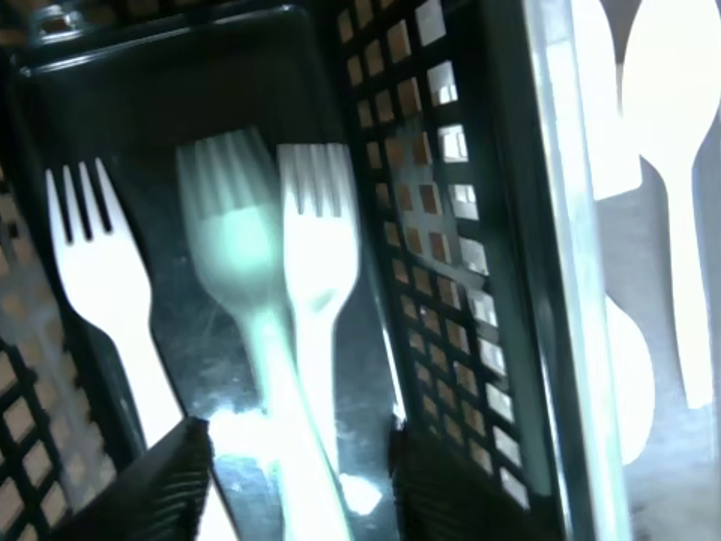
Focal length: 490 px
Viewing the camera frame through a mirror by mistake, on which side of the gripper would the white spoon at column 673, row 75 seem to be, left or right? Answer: left
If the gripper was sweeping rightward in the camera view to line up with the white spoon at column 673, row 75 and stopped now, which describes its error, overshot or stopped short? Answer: stopped short
